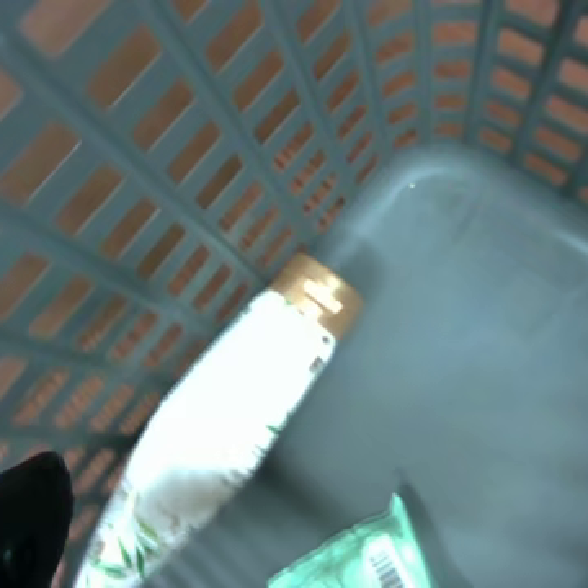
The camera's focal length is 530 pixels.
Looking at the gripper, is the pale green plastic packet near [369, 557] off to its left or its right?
Right.
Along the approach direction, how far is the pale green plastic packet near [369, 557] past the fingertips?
Roughly 107 millimeters.
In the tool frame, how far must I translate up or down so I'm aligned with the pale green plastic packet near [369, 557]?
Down: 159 millimeters.
